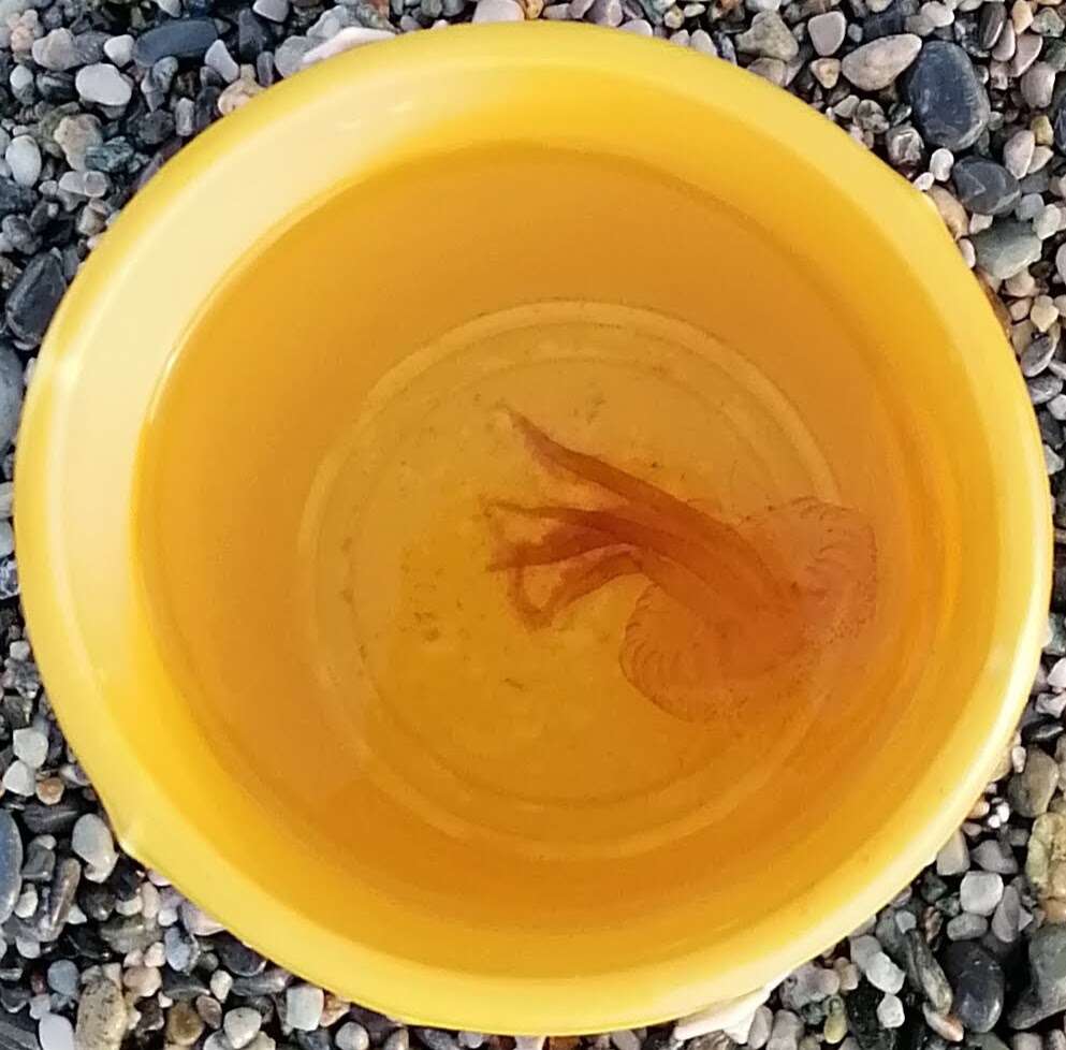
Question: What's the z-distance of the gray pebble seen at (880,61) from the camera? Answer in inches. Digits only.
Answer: 24.3

